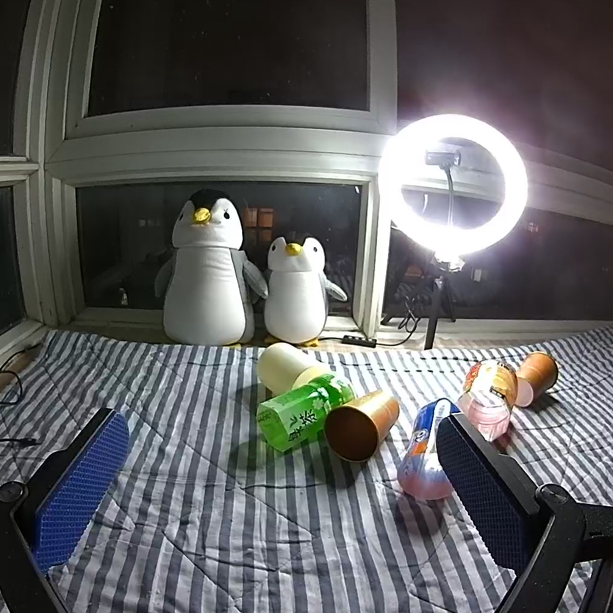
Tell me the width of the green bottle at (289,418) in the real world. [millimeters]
62mm.
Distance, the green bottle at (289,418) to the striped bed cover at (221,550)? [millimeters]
174mm.
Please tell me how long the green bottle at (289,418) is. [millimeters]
127mm.
